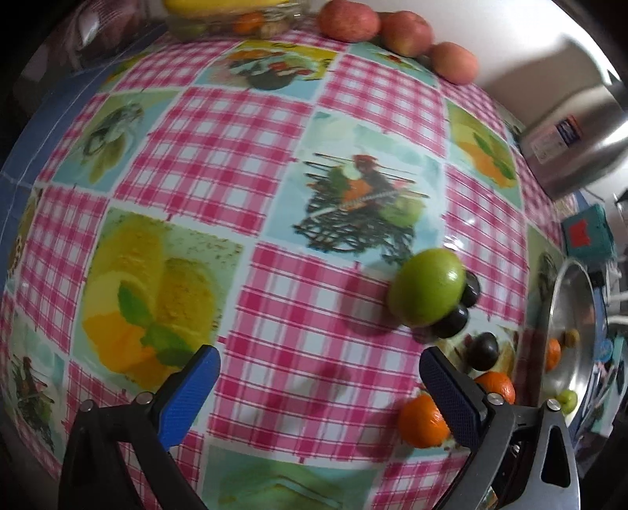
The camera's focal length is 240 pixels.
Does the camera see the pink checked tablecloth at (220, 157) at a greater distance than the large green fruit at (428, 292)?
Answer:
yes
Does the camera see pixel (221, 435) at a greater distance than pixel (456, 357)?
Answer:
no
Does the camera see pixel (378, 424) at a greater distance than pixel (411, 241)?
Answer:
no
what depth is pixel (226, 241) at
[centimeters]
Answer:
I'd say 13.4 centimeters.
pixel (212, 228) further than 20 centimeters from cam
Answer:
no
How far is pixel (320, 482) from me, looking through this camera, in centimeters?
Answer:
I'd say 11.6 centimeters.
